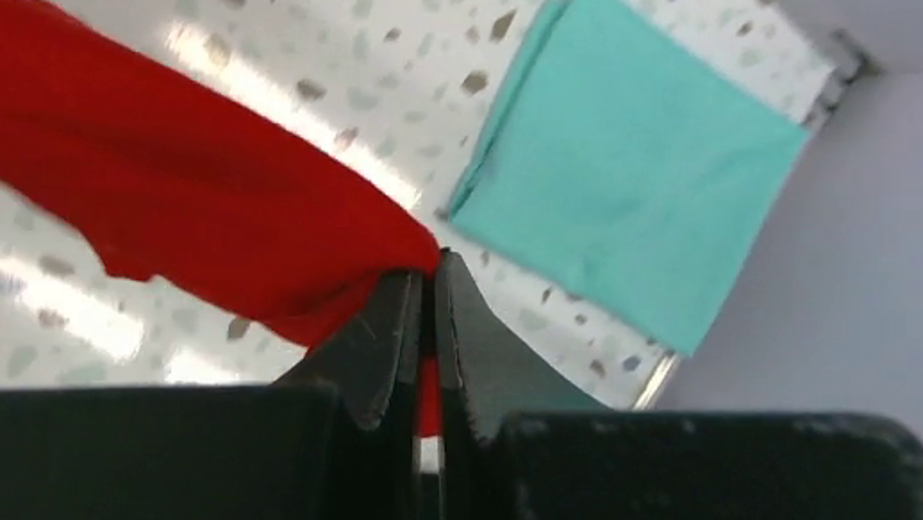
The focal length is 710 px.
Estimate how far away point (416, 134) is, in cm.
48.7
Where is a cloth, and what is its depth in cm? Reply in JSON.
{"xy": [625, 174], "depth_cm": 52.3}
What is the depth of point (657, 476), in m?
0.031
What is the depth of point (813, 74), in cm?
60.3
